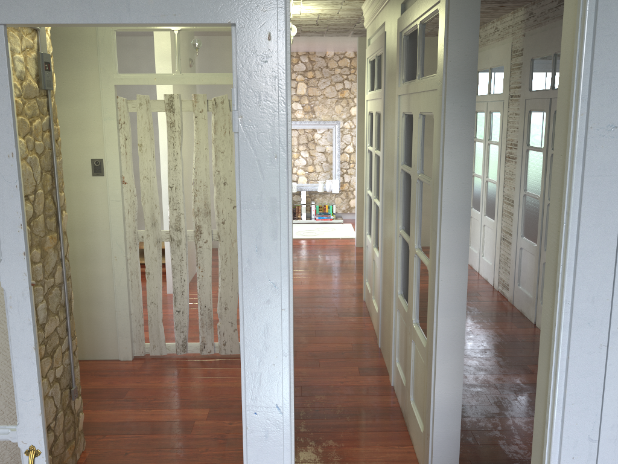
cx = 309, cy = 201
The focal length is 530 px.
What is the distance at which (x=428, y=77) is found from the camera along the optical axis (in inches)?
109

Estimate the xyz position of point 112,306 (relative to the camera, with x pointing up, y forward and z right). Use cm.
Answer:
(-83, 427, -157)

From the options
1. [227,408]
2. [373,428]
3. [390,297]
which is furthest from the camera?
[390,297]

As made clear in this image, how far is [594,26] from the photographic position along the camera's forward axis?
48.0 inches

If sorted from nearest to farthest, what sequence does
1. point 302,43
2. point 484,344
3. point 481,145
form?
point 484,344
point 481,145
point 302,43

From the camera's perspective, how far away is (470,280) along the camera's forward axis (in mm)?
6310

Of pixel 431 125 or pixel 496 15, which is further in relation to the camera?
pixel 431 125

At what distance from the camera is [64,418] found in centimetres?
292

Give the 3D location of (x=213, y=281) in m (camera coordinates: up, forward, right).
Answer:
(-0.94, 6.31, -1.13)

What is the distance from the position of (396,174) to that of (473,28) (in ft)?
4.63

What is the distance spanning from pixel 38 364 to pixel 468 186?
6.18 ft

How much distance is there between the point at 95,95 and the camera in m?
3.99

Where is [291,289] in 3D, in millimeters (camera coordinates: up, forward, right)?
(-219, 1338, -43)

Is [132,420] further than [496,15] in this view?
No

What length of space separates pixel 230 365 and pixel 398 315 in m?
1.44

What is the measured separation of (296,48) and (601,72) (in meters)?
7.93

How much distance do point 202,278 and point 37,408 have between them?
9.57ft

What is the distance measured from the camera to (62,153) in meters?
4.06

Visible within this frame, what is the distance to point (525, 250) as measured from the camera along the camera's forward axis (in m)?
5.24

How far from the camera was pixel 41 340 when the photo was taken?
105 inches

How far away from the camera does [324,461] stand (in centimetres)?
307

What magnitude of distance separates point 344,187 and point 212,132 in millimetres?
5871

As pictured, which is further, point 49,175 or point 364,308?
point 364,308
